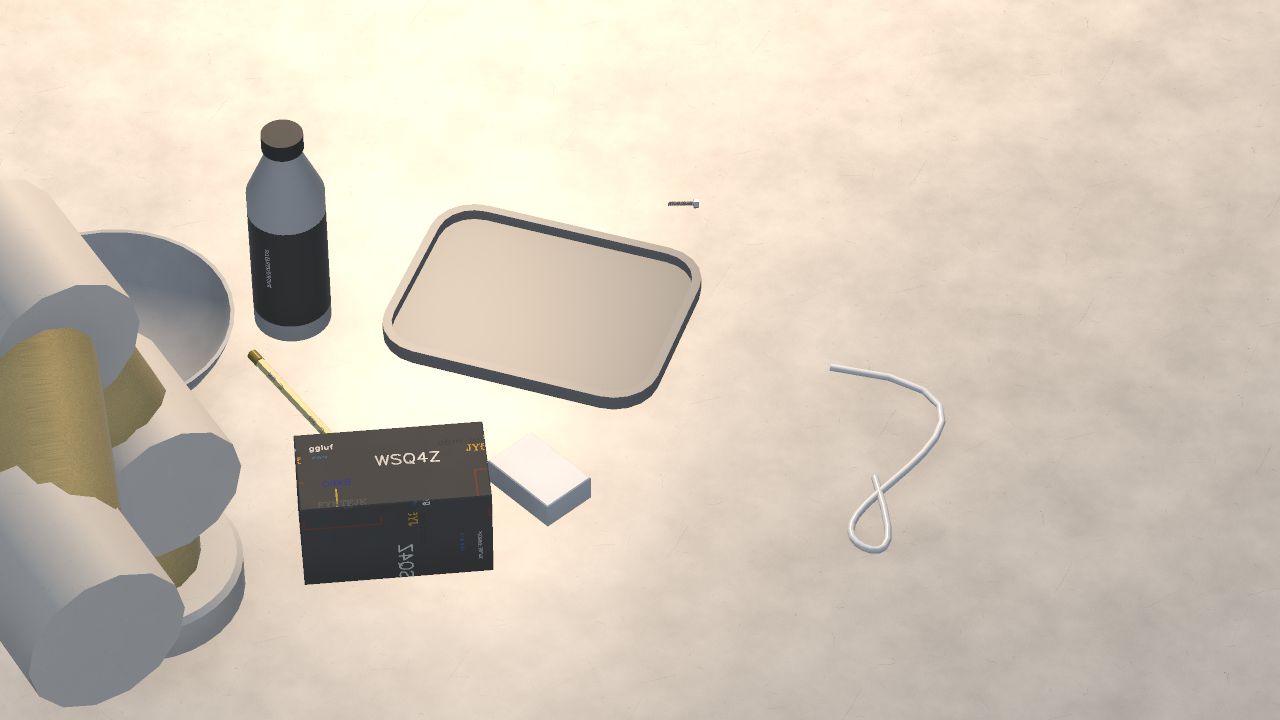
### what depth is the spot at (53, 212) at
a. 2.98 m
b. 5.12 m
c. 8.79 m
a. 2.98 m

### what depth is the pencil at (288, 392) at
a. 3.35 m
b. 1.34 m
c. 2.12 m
a. 3.35 m

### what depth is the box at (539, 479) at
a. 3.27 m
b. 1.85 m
a. 3.27 m

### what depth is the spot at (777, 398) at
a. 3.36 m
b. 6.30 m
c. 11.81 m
a. 3.36 m

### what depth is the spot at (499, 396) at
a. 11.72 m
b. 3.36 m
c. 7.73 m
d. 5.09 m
b. 3.36 m

